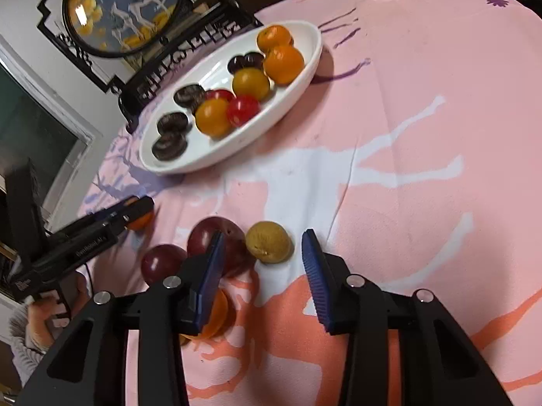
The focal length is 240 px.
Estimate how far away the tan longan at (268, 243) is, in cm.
13.7
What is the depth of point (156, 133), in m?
0.303
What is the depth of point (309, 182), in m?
0.156
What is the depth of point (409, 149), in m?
0.124
